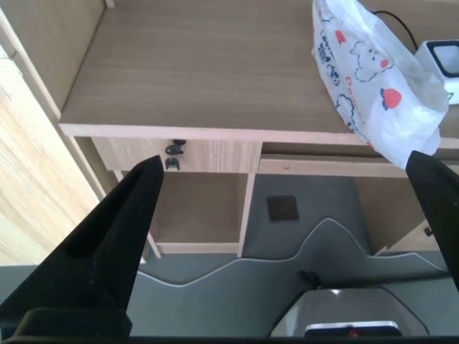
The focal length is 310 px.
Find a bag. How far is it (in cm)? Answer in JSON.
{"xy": [368, 76], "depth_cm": 41.3}
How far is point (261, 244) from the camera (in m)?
1.075
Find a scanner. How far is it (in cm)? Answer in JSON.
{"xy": [455, 67], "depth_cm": 54.1}
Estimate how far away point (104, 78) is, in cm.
50.2
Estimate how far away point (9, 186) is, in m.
0.569
